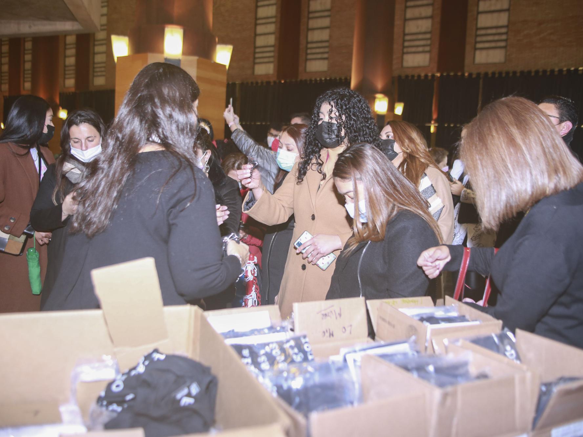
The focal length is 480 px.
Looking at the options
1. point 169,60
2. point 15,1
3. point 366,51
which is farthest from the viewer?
point 366,51

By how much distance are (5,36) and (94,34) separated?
48.5ft

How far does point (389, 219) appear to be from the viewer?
1.89 m

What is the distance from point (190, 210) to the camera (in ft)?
4.33

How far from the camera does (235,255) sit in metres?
1.54

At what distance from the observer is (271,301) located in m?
3.09

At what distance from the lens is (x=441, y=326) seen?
3.95 feet

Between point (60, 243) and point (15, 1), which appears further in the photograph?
point (15, 1)

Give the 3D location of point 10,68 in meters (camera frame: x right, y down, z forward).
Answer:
(-11.18, -5.97, 19.07)

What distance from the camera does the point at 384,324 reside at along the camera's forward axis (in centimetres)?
135

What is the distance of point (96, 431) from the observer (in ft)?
2.47

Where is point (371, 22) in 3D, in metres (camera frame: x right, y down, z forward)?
(1.70, -4.15, 10.13)

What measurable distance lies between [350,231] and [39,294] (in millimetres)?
1753

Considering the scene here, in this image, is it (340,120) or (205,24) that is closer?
(340,120)

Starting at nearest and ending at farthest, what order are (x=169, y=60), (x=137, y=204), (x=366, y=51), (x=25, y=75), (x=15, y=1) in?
(x=137, y=204)
(x=15, y=1)
(x=169, y=60)
(x=366, y=51)
(x=25, y=75)

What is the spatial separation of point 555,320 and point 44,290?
2.09 metres

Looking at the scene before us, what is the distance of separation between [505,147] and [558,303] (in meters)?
0.47

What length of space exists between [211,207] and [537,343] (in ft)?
2.93

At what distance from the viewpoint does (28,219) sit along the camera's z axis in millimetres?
2656

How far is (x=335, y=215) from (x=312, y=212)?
14 centimetres

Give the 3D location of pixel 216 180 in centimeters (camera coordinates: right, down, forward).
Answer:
(-45, -22, 283)

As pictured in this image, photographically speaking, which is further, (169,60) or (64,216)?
(169,60)

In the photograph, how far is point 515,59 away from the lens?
11728 mm
